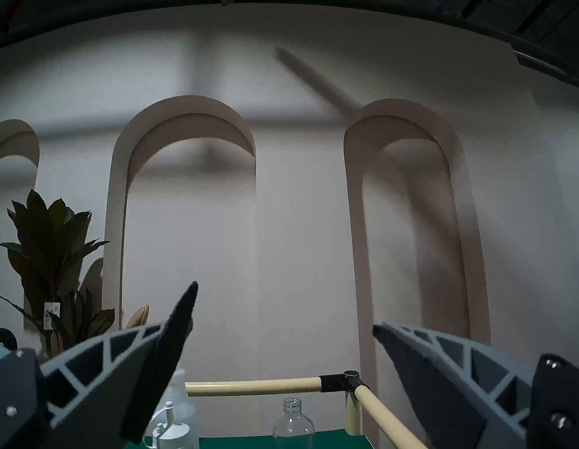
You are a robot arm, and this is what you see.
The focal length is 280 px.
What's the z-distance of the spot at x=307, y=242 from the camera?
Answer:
145.2cm.
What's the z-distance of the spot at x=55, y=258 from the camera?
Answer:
112.3cm.
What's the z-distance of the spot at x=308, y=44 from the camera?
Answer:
175.8cm.
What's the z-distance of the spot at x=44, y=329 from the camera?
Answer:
104.7cm.
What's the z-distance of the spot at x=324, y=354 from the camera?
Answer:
132.8cm.
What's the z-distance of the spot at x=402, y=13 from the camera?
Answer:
199.0cm.
